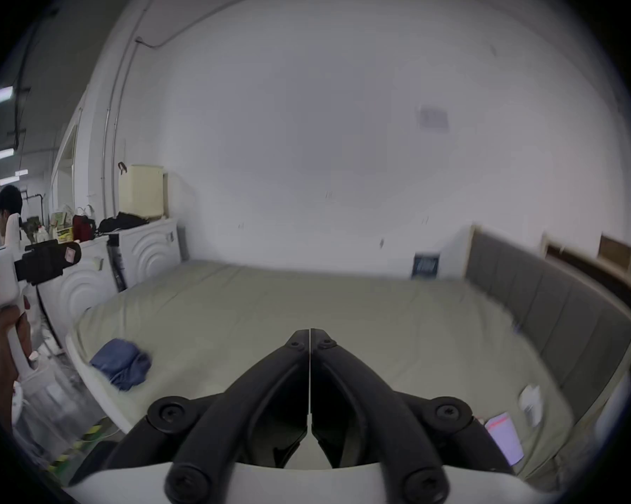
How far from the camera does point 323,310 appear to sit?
803 mm

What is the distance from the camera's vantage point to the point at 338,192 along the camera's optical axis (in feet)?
3.887

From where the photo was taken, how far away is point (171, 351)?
490 mm

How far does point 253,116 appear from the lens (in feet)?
3.772

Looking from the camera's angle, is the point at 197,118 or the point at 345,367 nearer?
the point at 345,367

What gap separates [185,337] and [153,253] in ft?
3.211

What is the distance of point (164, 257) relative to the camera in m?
1.266

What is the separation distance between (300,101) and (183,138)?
1075 mm

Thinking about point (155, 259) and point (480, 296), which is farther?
point (155, 259)

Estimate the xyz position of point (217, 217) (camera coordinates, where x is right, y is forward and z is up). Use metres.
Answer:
(-0.757, 1.412, 0.264)

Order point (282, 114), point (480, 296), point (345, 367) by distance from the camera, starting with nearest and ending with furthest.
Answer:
point (345, 367)
point (480, 296)
point (282, 114)

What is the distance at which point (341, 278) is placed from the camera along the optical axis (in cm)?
112.4

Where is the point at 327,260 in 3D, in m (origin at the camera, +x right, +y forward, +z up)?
(0.078, 1.304, -0.059)

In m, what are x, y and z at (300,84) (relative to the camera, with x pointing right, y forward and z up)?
(-0.091, 1.026, 1.119)

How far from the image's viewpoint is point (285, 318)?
748 millimetres

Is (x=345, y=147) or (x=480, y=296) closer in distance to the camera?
(x=480, y=296)

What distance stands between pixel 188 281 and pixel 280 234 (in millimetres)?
669

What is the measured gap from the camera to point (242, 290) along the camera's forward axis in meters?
0.967

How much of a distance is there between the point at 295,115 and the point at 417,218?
40.21 inches

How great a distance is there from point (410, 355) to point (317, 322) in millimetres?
352

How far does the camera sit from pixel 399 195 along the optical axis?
1.109m

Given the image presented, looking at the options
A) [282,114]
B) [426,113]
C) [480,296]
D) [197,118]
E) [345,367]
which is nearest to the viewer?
[345,367]

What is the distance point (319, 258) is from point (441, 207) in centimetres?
85.9
